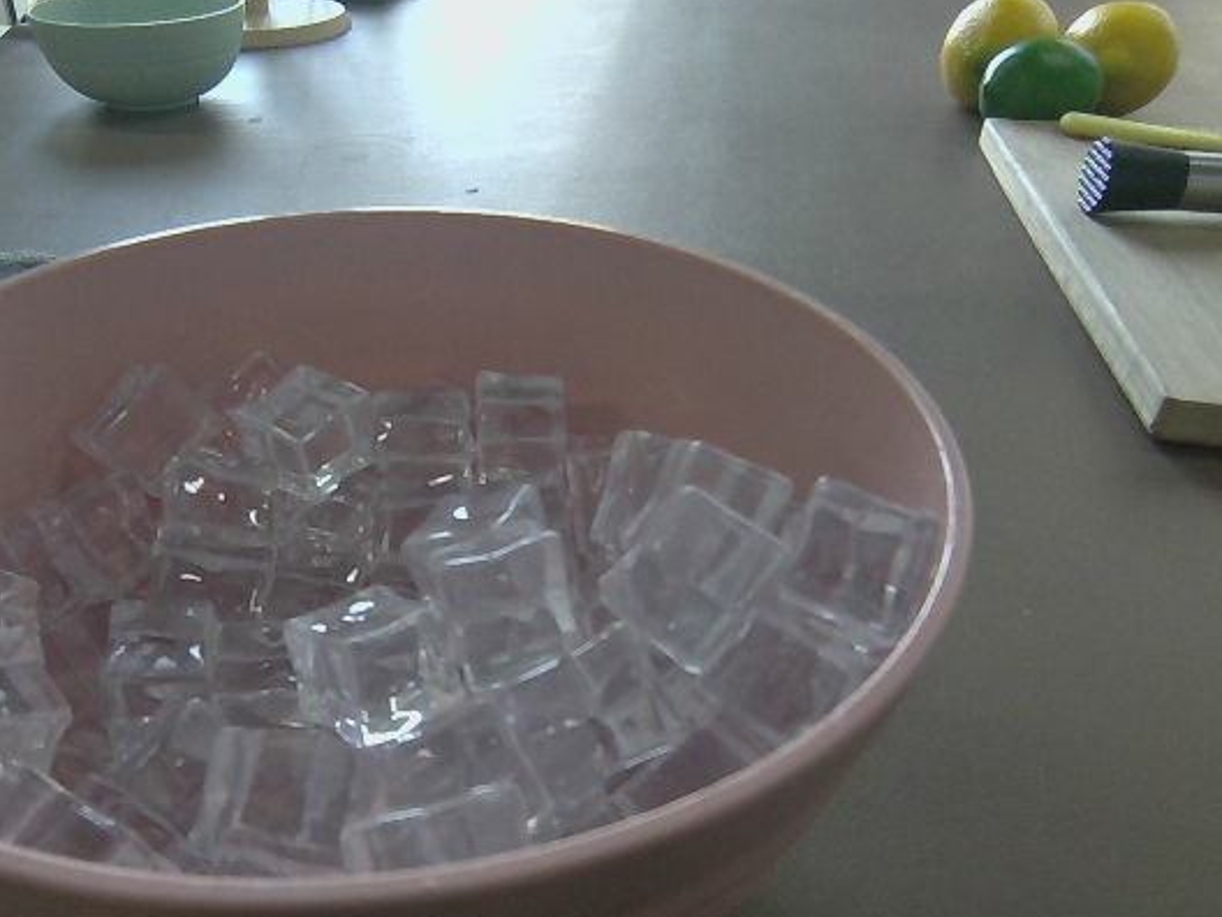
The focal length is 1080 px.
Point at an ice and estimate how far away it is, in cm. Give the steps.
Pixel: (346, 670)
Edges: (300, 689), (440, 646)
Span in pixels = sqrt((440 - 300)**2 + (689 - 646)**2) = 146 px
Real span ~ 2.7 cm
Depth = focal length * real span / span in pixels = 1080 * 2.7 / 146 = 20.0 cm
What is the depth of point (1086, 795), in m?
0.242
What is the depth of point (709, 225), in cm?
52.1
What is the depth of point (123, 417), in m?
0.246
